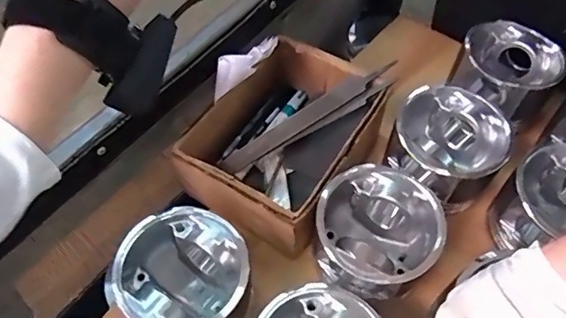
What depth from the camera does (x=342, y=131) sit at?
543 mm

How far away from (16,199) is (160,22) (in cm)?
15.1

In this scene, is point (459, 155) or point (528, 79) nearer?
point (459, 155)

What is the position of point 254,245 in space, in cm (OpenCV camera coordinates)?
(-3.1, 9.3, 51.6)

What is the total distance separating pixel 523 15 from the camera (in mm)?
628

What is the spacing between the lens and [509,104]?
53.3 centimetres

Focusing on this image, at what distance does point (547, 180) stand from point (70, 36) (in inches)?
17.88

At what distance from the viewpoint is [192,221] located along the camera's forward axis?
1.429ft

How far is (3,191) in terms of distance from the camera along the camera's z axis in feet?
0.846

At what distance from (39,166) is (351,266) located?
0.259 m

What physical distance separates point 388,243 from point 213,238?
17.4 centimetres

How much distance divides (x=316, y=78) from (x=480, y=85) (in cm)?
19.0

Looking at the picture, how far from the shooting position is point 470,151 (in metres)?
0.512

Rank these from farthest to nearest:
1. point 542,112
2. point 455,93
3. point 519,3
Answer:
point 519,3, point 542,112, point 455,93

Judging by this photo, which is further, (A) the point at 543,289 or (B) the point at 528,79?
(B) the point at 528,79

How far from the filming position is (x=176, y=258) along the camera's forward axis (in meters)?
0.456

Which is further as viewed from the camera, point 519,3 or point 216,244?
point 519,3

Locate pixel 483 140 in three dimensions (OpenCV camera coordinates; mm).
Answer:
(209, -19, 504)

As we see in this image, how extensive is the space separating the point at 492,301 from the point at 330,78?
0.297 m

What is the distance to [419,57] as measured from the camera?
0.685 metres

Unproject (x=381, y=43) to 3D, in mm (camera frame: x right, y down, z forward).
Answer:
(139, -162, 678)

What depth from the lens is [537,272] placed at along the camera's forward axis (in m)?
0.369

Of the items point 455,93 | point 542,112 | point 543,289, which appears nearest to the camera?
point 543,289
